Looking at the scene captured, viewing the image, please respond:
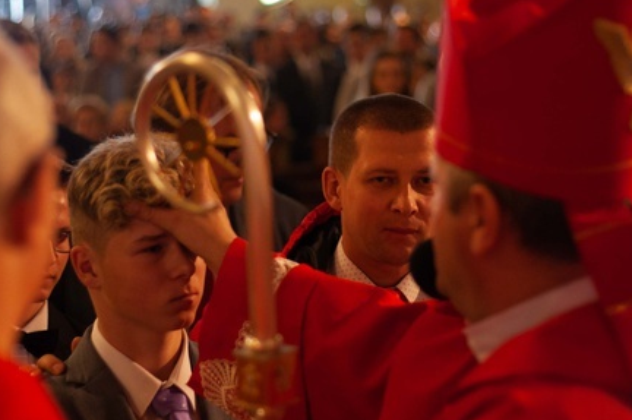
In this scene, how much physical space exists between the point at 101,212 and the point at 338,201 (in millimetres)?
963

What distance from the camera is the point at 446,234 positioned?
1771mm

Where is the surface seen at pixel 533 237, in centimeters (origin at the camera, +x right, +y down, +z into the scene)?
(28, 4, 176)

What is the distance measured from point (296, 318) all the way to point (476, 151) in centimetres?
59

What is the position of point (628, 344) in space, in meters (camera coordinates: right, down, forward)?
(0.39, 0.17, 1.70)

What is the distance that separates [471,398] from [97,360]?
87 centimetres

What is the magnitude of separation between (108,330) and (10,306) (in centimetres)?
121

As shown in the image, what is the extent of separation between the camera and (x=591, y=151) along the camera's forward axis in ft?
5.68

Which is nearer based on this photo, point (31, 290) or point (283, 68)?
point (31, 290)

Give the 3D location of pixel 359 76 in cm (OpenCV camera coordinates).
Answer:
(32, -100, 1013)

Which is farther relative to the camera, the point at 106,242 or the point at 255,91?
the point at 255,91

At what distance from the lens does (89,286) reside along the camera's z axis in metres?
2.52

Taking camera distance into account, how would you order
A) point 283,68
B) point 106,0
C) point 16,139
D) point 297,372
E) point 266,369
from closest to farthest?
point 16,139 < point 266,369 < point 297,372 < point 283,68 < point 106,0

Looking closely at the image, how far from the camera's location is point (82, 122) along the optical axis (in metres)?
7.00

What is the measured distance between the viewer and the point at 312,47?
1246 cm

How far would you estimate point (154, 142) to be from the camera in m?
2.57

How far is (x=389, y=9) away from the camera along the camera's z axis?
71.3 feet

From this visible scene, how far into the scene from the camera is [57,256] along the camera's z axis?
10.4ft

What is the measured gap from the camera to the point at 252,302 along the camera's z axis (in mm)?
1696

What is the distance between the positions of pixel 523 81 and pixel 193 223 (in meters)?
0.78

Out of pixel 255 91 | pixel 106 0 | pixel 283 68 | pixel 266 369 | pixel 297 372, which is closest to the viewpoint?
pixel 266 369

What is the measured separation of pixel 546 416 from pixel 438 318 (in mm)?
434

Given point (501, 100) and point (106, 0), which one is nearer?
point (501, 100)
